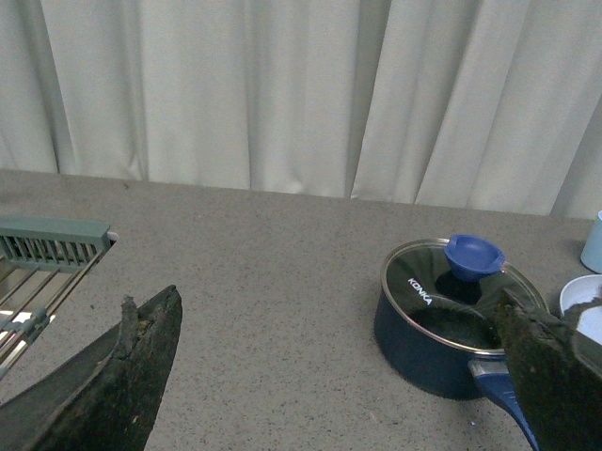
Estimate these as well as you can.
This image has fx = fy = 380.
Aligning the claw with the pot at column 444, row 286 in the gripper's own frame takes 0.141 meters to the right and 0.174 meters down.
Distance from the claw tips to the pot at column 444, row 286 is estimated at 0.321 meters.
